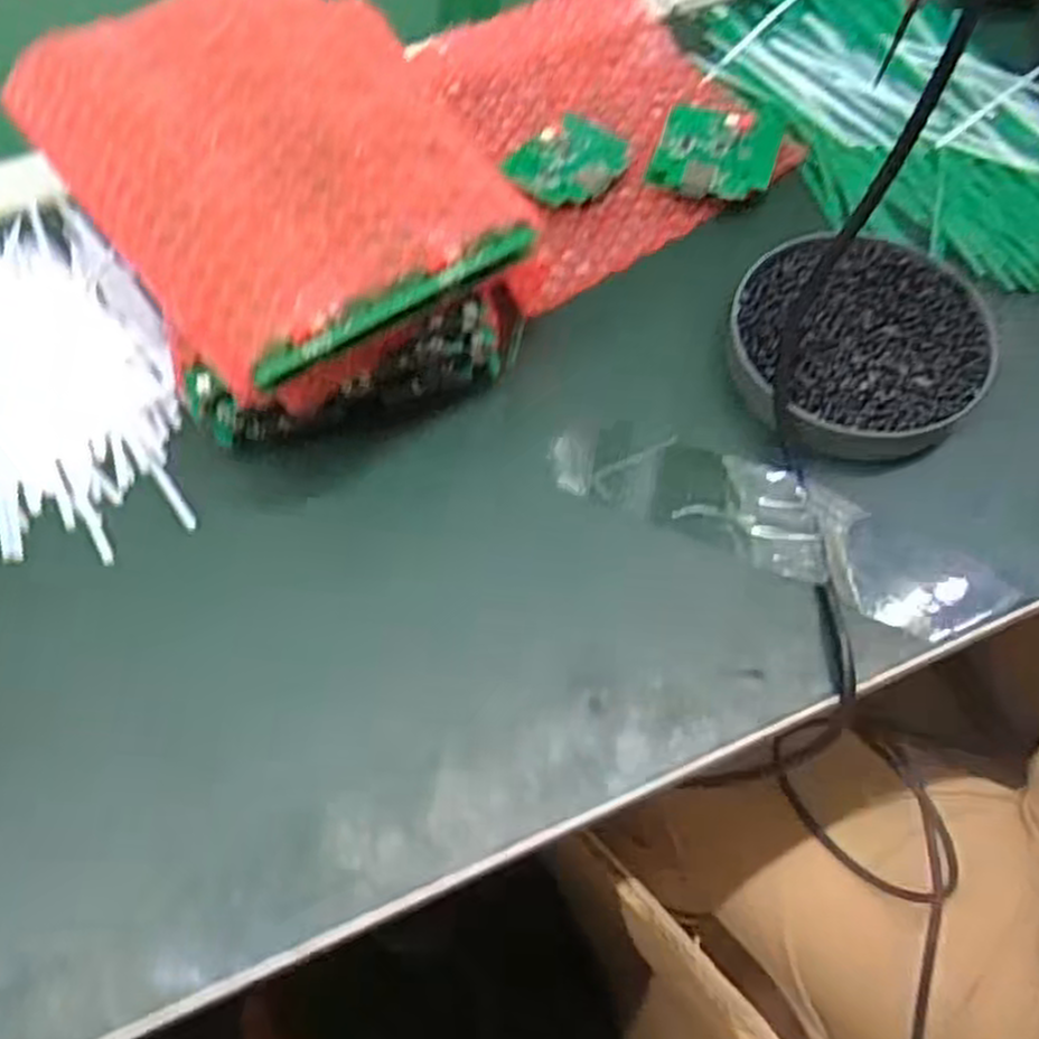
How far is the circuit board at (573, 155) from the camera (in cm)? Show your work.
Opposite edges: (532, 199), (605, 126)
Actual span: about 5.4 cm
Span in pixels = sqrt((605 - 532)^2 + (199 - 126)^2) = 103 px
Focal length: about 880 px
Distance = focal length * actual span / span in pixels = 880 * 5.4 / 103 = 46.1 cm
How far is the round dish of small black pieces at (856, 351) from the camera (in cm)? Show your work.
Opposite edges: (727, 346), (999, 346)
Actual span: about 12.5 cm
Span in pixels = 999 - 727 = 272 px
Distance = focal length * actual span / span in pixels = 880 * 12.5 / 272 = 40.4 cm
